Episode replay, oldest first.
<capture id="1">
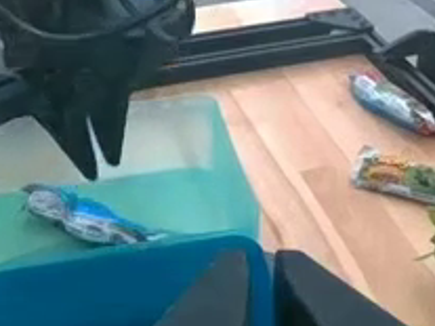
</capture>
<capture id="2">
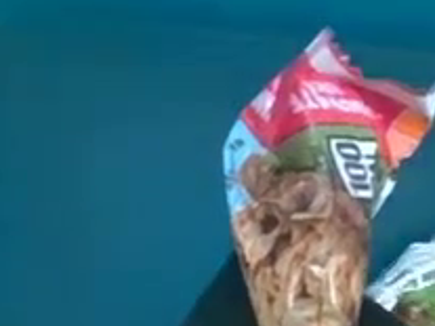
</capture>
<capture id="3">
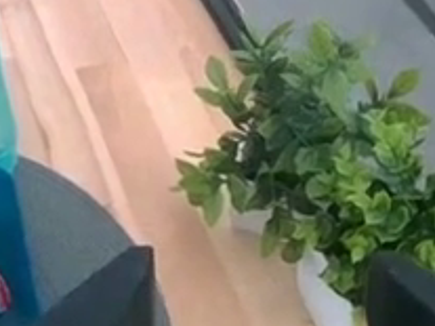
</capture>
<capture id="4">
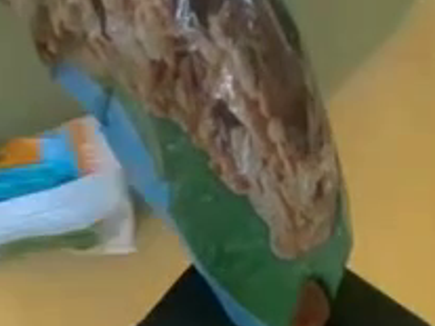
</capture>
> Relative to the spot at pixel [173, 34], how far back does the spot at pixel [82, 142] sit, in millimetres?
The spot at pixel [82, 142] is 93 mm farther back.
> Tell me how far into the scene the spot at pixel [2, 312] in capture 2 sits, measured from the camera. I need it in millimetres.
I'd estimate 238 mm.
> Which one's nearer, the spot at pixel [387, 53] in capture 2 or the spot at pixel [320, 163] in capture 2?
the spot at pixel [320, 163] in capture 2
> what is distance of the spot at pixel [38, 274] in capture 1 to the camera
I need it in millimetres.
The spot at pixel [38, 274] in capture 1 sits about 416 mm away.
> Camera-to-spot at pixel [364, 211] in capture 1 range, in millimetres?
Close to 553 mm.
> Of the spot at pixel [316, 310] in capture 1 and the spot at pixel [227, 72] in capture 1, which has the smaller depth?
The closer one is the spot at pixel [316, 310] in capture 1.
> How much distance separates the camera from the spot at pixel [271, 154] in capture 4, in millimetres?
It's about 75 mm away.
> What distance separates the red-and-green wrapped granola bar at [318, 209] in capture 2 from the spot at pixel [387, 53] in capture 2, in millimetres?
Somewhere around 184 mm.
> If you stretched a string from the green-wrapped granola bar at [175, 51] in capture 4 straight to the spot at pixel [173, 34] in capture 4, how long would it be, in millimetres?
Looks like 2 mm.
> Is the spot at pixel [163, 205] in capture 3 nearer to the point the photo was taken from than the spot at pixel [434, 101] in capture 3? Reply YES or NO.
YES
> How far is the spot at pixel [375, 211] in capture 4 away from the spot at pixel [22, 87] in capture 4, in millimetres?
Roughly 102 mm in a straight line.
